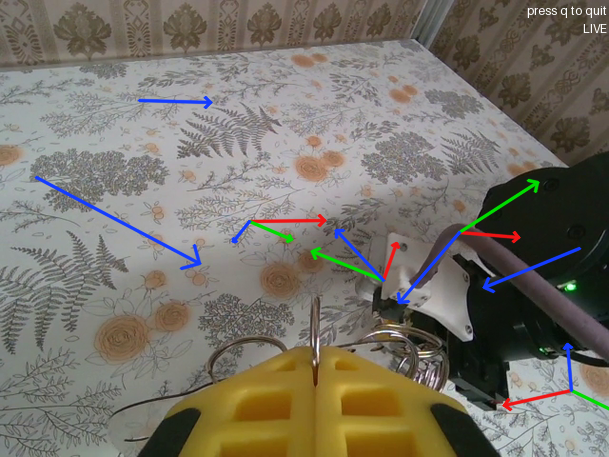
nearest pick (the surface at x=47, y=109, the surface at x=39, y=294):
surface at x=39, y=294
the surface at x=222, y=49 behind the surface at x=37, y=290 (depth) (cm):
33
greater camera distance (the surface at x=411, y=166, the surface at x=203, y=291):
surface at x=411, y=166
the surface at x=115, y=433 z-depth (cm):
26
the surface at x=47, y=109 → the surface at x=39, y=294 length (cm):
24
